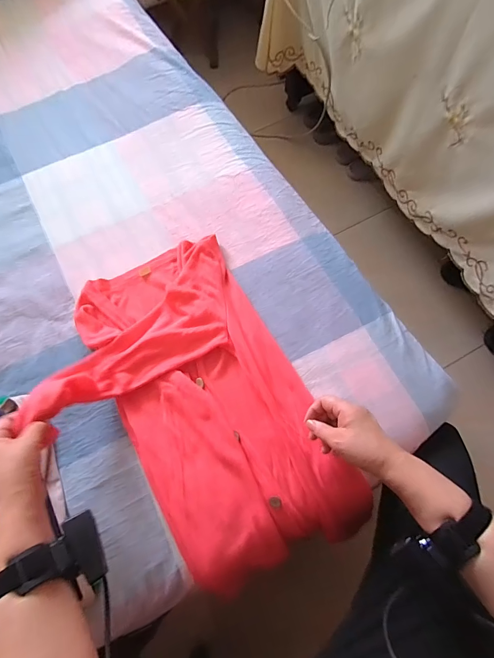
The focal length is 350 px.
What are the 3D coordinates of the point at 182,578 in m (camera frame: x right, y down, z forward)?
(-0.089, 0.344, 0.448)

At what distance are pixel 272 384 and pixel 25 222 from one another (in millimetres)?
585

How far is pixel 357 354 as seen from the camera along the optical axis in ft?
1.808

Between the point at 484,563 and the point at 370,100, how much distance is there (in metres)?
1.177

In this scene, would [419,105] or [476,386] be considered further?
[476,386]

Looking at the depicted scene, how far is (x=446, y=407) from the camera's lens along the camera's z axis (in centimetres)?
55.5

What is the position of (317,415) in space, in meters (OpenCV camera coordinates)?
(0.095, 0.119, 0.465)

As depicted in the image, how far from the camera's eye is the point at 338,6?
99.8 centimetres

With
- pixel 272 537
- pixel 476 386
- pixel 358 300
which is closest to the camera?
pixel 272 537

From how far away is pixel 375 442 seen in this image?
1.304ft

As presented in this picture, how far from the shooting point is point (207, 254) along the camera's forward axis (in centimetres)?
62.1

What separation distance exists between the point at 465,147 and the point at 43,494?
108.8 cm

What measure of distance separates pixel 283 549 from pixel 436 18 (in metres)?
1.095

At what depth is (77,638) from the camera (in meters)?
0.293

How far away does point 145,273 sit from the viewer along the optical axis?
0.636 m

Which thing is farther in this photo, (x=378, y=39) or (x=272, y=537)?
(x=378, y=39)

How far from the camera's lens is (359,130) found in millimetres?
1172

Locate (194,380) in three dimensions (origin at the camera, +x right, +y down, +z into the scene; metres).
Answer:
(-0.085, 0.085, 0.546)

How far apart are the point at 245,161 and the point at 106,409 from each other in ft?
1.799

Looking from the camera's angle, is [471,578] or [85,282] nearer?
[471,578]

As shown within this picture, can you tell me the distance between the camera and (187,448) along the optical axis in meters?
0.501

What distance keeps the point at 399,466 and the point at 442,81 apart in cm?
89.8

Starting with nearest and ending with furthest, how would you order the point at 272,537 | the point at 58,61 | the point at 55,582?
the point at 55,582, the point at 272,537, the point at 58,61
